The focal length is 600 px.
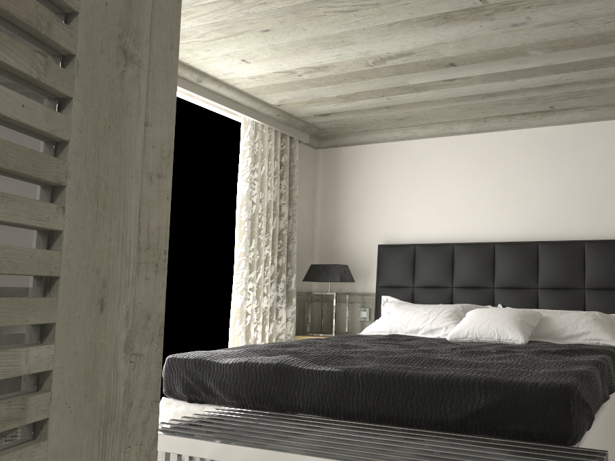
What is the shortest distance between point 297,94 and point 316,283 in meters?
2.15

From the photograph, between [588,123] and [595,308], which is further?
[588,123]

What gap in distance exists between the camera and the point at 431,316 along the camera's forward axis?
4.95 m

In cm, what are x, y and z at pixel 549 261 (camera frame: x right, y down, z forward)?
(209, 27, 493)

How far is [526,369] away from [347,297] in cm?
323

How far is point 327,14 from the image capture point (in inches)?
141

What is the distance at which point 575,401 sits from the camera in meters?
2.25

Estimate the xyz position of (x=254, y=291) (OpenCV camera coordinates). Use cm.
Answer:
(-46, 54, 541)

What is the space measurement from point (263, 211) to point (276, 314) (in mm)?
988

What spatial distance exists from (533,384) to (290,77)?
3161 millimetres

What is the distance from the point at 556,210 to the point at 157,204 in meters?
4.61

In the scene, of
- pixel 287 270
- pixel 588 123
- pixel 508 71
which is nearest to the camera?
pixel 508 71

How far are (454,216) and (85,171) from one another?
195 inches

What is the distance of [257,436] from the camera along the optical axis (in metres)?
2.44

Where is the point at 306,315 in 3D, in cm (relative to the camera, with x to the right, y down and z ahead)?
(-1, 89, 630)

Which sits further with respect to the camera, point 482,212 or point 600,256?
point 482,212

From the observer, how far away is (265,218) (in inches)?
219

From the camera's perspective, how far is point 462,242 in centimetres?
544

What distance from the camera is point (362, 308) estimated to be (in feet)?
19.8

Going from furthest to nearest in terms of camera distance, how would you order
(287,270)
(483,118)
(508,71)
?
1. (287,270)
2. (483,118)
3. (508,71)

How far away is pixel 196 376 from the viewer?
3299mm

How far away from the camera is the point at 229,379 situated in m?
3.16

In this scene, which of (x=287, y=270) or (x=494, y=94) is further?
(x=287, y=270)
